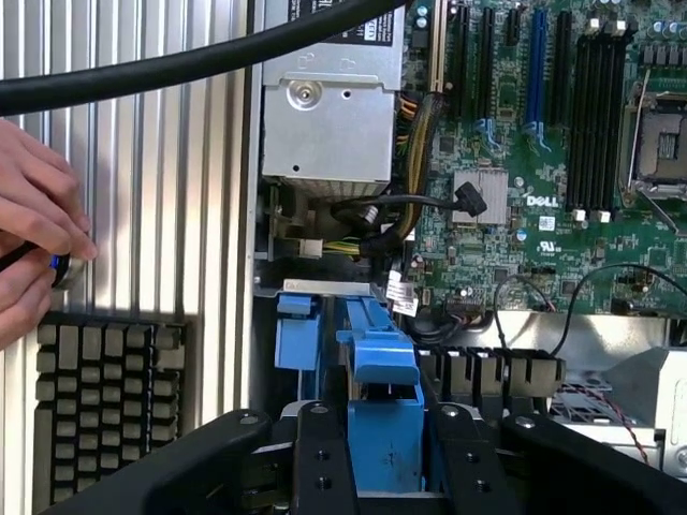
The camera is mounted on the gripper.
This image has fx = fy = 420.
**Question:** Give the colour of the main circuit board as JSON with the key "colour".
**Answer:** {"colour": "green"}

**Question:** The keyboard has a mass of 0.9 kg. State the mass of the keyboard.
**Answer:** 0.9 kg

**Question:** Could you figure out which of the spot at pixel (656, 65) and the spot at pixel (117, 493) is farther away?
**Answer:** the spot at pixel (656, 65)

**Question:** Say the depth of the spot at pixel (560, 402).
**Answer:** 32.0 centimetres

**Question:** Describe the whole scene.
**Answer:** An open Dell computer lies on the right, showing its circuit board, a metal power supply, cables and blue plastic drive carriers. Black gripper fingers reach in from the bottom edge, and a thick black cable crosses the top left. On the left, a person's hand and a dark keyboard are on a ridged metallic surface.

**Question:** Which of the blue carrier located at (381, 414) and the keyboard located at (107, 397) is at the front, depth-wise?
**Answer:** the blue carrier

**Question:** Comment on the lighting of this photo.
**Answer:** The scene is brightly lit, with strong highlights on the ridged metal surface at the left.

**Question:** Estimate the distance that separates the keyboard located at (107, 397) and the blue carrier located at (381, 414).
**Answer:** 32.3 centimetres

